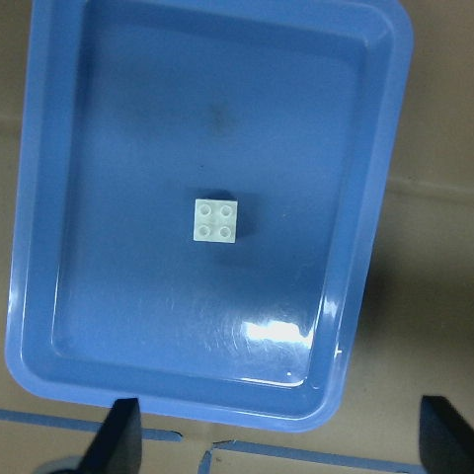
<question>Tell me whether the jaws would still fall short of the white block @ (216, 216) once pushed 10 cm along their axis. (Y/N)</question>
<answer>Y</answer>
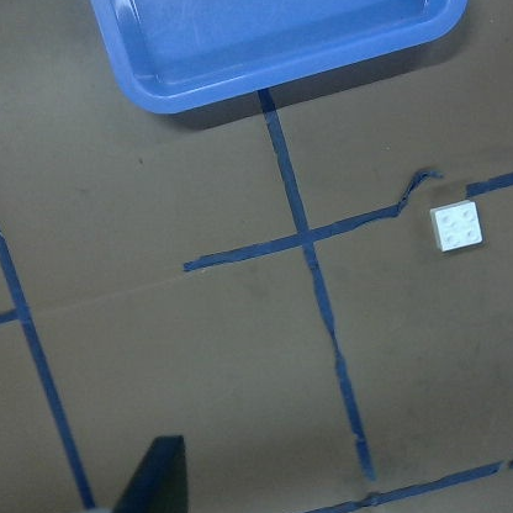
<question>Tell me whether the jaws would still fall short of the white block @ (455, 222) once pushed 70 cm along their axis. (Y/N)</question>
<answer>N</answer>
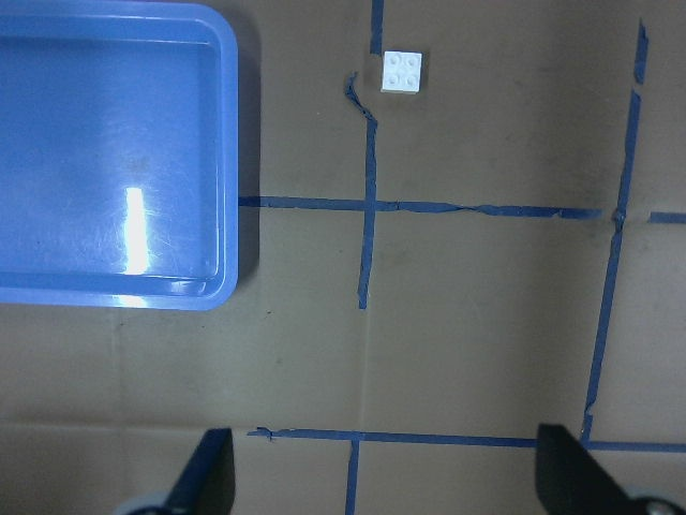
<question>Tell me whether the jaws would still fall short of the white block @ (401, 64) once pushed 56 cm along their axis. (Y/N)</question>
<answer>N</answer>
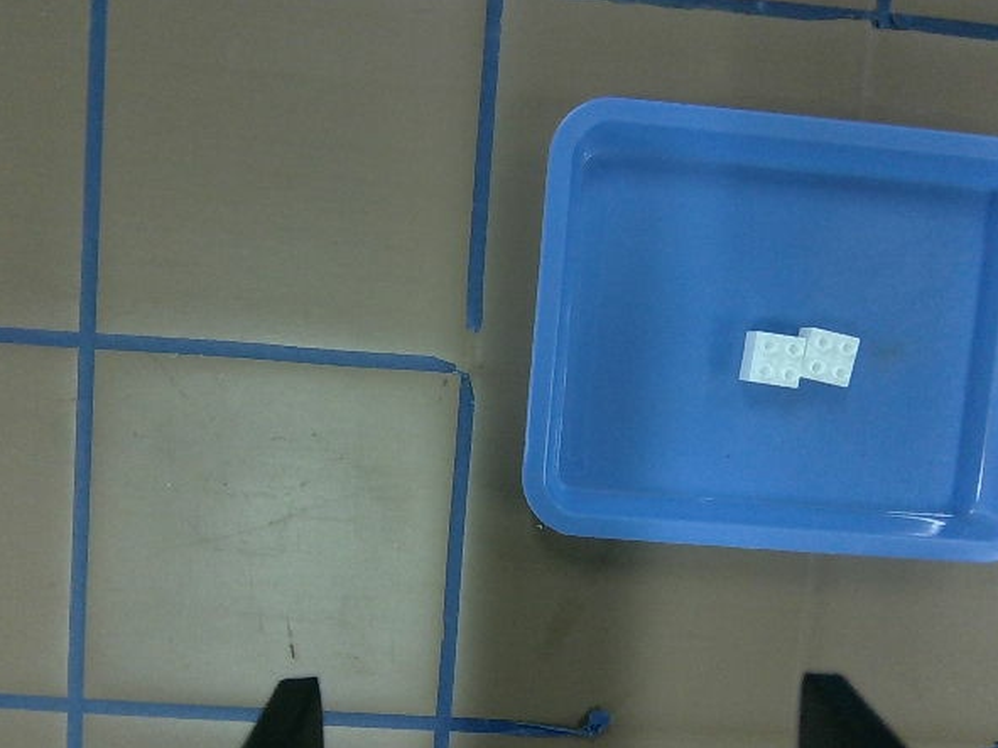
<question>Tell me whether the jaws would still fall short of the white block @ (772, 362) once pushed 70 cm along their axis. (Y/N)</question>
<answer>N</answer>
